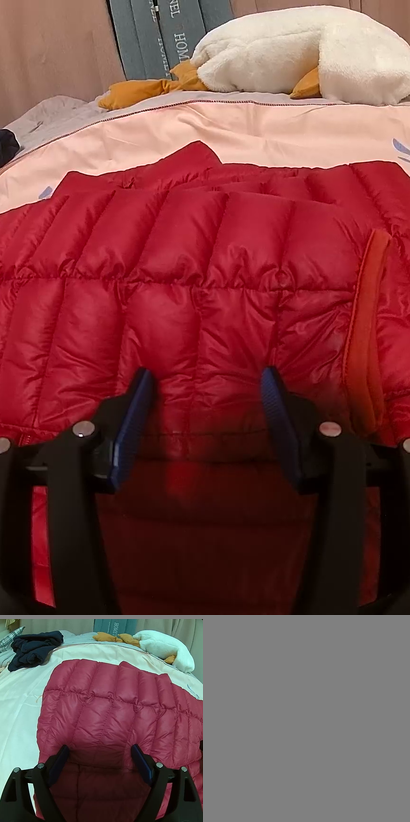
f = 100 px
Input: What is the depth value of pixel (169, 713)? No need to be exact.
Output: The camera is separated from pixel (169, 713) by 0.11 meters.
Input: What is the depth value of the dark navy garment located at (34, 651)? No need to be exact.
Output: The camera is separated from the dark navy garment located at (34, 651) by 0.27 meters.
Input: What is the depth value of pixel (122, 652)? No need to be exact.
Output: The camera is separated from pixel (122, 652) by 0.39 meters.
